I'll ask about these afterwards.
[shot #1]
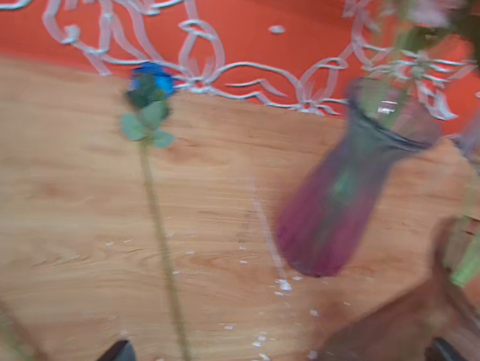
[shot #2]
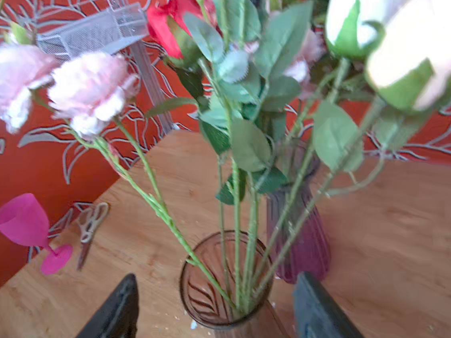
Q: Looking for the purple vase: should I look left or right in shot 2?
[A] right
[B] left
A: A
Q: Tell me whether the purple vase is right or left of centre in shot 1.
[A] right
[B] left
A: A
